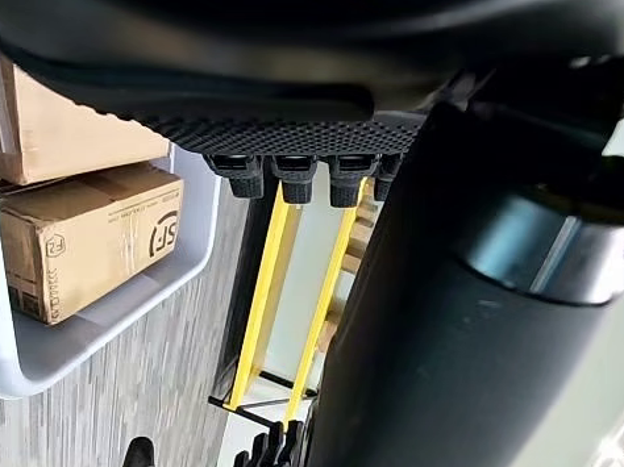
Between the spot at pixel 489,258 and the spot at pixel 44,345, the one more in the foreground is the spot at pixel 489,258.
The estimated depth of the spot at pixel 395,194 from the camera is 0.066 metres.
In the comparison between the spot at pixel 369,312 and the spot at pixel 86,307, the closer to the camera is the spot at pixel 369,312.
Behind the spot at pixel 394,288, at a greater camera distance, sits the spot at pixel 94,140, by 0.434 metres.
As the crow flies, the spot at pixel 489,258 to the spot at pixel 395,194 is 0.018 metres.
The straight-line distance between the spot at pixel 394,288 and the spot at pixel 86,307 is 0.571 metres.
